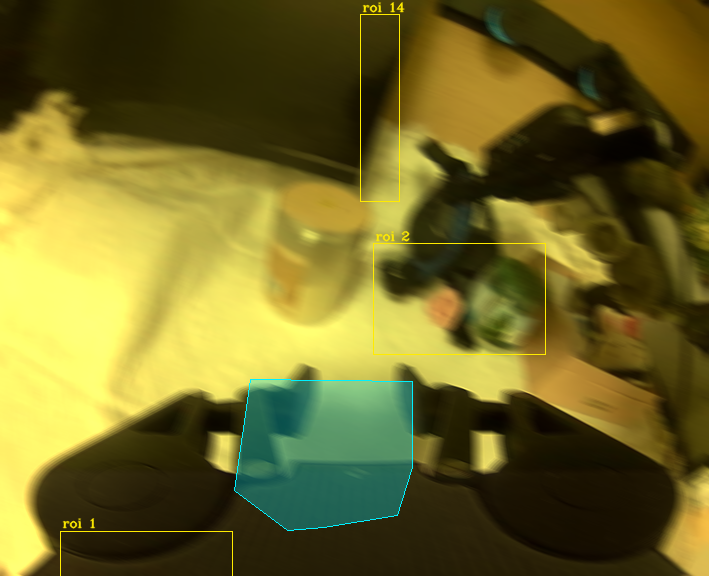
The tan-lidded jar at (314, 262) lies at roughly 23.6 centimeters from the camera.
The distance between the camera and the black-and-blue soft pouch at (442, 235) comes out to 27.9 centimeters.
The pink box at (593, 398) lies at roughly 27.9 centimeters from the camera.
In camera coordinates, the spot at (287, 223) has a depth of 22.0 centimeters.
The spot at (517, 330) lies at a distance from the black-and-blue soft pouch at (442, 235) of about 11.9 centimeters.
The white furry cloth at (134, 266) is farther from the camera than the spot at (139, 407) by 4.5 centimeters.
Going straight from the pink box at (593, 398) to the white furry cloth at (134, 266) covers 45.5 centimeters.
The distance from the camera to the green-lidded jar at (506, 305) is 28.6 centimeters.
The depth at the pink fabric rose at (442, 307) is 32.2 centimeters.
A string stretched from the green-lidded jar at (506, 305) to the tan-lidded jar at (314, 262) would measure 17.9 centimeters.
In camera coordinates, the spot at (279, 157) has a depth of 29.6 centimeters.
